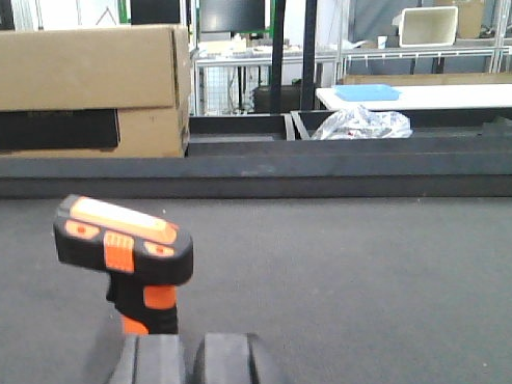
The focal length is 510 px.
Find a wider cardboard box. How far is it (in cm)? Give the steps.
Location: (77, 92)
Edges: (46, 31), (52, 155)
Span in the image = √((52 − 46)² + (155 − 31)²) = 124 px
Actual span ≈ 21.9 cm
Distance from the camera = focal length × actual span ÷ span in the image = 510 × 21.9 ÷ 124 = 90.1 cm
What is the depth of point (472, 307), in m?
0.578
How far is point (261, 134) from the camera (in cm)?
175.6
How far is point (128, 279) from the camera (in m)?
0.393
